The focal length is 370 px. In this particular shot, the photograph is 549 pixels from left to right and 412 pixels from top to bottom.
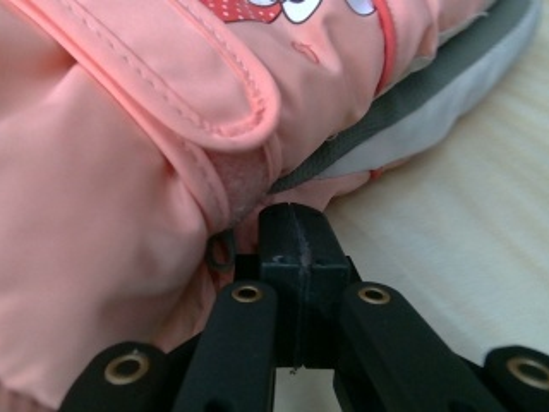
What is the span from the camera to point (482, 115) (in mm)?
141

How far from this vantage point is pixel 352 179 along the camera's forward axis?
0.12 meters

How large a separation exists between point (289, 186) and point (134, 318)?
5.4cm

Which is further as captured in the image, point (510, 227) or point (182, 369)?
point (510, 227)

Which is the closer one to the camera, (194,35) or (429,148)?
(194,35)

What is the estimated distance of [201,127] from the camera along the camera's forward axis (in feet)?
0.23

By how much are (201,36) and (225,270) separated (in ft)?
0.18

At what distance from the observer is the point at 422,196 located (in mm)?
132

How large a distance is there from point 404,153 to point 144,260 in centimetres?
8.8

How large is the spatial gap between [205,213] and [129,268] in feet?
0.06

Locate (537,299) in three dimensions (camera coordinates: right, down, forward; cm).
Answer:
(7.7, 2.8, 11.4)

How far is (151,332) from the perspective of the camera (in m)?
0.08

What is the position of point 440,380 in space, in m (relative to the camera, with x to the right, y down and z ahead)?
(0.022, 0.024, 0.052)

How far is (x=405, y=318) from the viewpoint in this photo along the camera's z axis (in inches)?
2.56

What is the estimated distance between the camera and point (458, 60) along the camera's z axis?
0.12 m

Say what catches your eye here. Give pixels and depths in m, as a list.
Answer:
- glove [60,155]: 0.067 m

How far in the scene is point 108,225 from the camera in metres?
0.07
